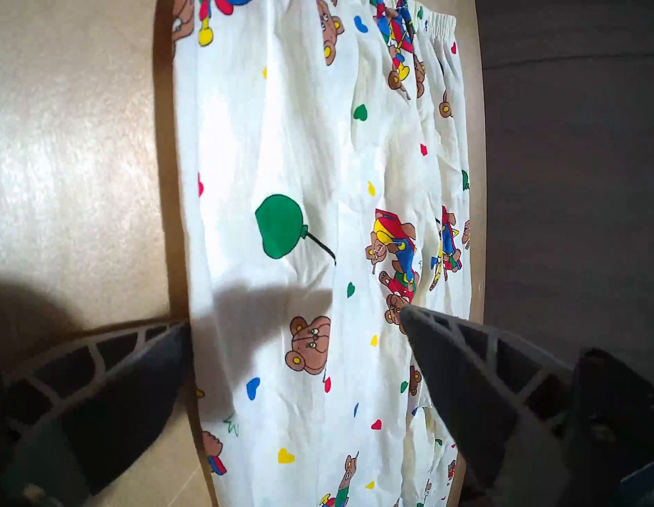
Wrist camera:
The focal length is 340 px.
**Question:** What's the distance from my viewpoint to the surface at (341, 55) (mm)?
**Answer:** 142 mm from the camera.

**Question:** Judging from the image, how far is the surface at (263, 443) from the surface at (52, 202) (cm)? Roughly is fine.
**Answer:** roughly 13 cm

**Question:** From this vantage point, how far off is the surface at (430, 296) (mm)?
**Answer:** Maybe 253 mm.

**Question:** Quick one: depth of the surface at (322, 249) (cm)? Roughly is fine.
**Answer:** 15 cm, roughly.

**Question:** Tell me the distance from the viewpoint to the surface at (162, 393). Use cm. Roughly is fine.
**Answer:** The surface at (162, 393) sits about 9 cm away.

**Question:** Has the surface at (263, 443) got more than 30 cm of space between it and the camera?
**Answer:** No.

